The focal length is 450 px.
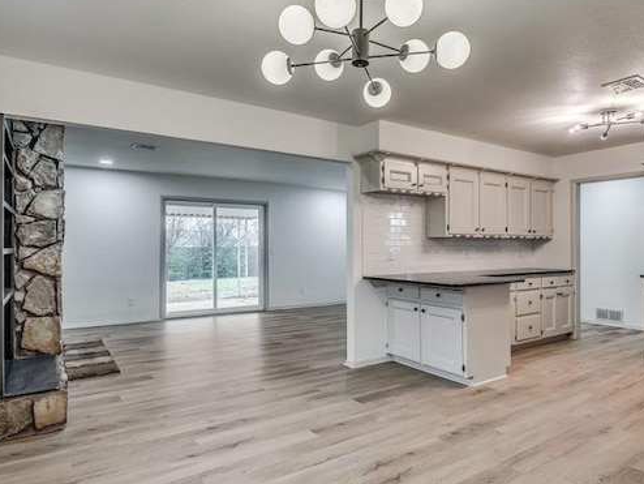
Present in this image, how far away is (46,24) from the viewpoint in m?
2.72

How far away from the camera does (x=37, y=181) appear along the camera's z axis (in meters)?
3.90

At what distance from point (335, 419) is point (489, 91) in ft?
9.19

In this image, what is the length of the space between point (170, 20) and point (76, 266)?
5745 millimetres

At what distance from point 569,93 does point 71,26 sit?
354 centimetres

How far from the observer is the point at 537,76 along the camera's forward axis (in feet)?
10.5

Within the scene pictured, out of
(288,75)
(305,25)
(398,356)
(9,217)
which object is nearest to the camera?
(305,25)

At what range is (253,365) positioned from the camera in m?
4.68

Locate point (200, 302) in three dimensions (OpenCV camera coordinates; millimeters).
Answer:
(-2175, 1089, 8266)

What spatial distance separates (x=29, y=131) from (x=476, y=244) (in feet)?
15.6

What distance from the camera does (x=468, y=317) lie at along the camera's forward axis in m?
3.77

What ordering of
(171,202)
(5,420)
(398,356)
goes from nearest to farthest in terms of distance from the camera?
(5,420) → (398,356) → (171,202)

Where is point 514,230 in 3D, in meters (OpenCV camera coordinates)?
(2.44, -0.15, 5.50)

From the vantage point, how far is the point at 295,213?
9199 mm

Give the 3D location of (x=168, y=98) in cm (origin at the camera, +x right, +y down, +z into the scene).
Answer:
(-120, -113, 371)

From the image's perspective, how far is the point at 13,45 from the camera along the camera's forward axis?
3014 mm

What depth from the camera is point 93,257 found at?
24.3 feet

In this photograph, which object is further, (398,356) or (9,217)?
(398,356)

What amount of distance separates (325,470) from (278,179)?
642 cm

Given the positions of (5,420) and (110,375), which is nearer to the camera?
(5,420)

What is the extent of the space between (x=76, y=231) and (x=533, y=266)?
691 cm

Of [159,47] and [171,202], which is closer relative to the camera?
[159,47]

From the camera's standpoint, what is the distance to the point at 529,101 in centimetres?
376
